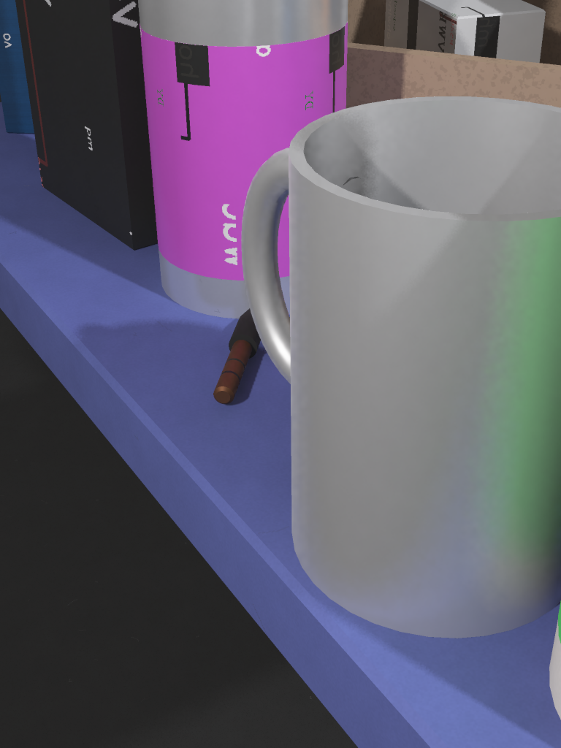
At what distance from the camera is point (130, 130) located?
380 millimetres

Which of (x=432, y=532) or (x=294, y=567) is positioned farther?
(x=294, y=567)

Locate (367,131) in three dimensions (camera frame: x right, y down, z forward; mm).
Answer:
(20, -55, 233)

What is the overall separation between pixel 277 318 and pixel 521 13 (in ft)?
0.71

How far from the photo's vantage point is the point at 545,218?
17.6cm

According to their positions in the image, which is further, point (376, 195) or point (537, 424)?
point (376, 195)

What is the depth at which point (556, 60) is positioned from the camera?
1.941 feet

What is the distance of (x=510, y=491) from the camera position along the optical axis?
208 mm

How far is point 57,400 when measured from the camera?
1860mm

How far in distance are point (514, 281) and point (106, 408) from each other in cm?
18.4

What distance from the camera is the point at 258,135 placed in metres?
0.32

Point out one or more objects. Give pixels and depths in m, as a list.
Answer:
- mug (420,356): 0.192 m

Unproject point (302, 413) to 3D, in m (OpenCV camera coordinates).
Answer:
(0.005, 0.009, 0.224)

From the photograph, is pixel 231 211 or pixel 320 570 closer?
pixel 320 570

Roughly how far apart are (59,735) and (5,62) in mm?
943

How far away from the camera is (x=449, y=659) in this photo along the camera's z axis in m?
0.22

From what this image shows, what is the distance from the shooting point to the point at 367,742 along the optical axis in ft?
0.76

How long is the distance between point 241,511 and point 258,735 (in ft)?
3.41
